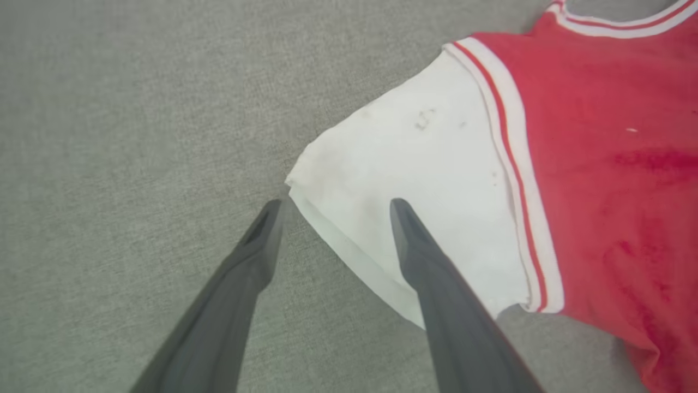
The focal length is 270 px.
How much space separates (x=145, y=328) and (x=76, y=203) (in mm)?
78

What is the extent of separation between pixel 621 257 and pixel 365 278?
14.1 centimetres

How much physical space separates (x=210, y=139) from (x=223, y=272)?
0.103m

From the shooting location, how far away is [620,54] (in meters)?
0.154

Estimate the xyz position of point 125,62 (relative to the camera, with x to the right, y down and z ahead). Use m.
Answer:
(-0.136, -0.078, 0.157)

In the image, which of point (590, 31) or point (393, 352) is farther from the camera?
point (590, 31)

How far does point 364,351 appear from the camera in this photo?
0.443ft

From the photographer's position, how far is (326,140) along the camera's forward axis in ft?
0.478

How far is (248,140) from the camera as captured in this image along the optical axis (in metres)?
0.149

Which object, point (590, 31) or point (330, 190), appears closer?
point (330, 190)

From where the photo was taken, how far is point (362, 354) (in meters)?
0.135

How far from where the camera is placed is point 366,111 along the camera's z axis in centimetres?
14.9

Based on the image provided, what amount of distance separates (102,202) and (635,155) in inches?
11.71

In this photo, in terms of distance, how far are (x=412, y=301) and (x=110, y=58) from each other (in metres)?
0.229

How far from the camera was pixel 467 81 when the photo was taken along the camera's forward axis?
0.147 metres

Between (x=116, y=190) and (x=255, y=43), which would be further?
(x=255, y=43)

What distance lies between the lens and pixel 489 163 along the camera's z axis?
0.478 ft

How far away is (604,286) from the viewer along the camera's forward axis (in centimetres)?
13.5

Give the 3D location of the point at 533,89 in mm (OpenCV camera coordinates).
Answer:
(102, -55, 142)

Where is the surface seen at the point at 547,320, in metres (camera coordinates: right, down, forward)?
(0.113, 0.074, 0.145)

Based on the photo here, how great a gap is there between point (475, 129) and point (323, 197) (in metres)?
0.092
